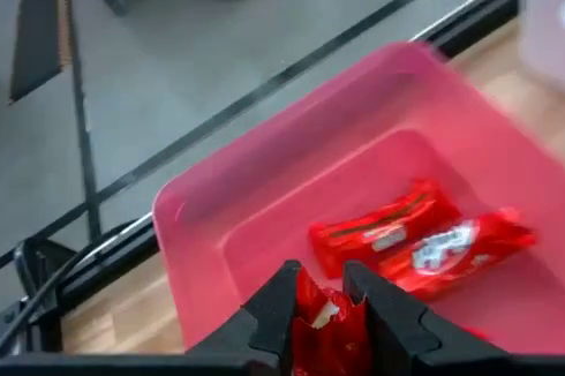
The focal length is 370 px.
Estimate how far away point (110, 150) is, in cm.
180.0
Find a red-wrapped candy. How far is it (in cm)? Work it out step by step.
Pixel: (363, 238)
Opposite edges: (318, 259), (450, 202)
Size in the image = sqrt((450 - 318)^2 + (259 - 202)^2) = 144 px
True size ≈ 8.4 cm
Distance from the camera = focal length * true size / size in the image = 370 * 8.4 / 144 = 21.6 cm
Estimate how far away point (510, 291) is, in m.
0.196
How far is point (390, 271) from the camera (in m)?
0.210
